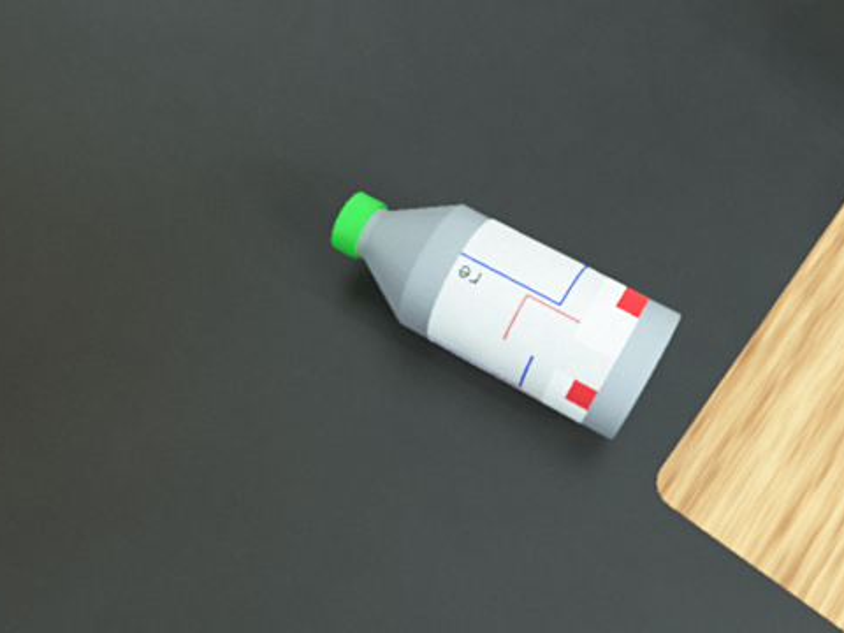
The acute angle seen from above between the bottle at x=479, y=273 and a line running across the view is 31 deg.
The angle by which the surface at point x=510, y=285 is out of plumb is 77 deg.
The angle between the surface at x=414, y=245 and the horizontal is 35 deg.
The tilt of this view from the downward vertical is 26 deg.
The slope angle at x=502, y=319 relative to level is 39 deg.
